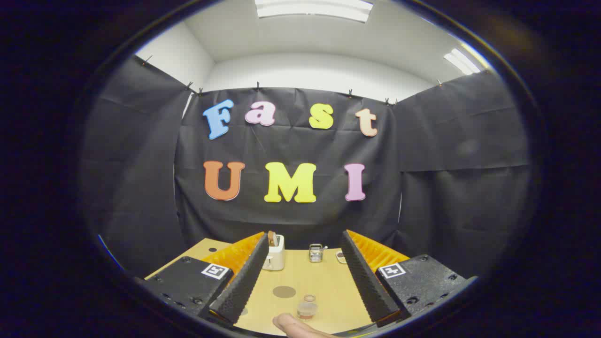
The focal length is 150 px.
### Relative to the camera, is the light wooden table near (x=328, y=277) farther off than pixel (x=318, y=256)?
nope

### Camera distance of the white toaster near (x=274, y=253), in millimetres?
608

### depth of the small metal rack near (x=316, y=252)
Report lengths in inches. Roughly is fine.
30

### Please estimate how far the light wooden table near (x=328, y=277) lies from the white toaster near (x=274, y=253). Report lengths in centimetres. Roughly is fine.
30

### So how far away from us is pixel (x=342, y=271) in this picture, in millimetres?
628

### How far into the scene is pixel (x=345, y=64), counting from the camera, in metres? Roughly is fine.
1.20

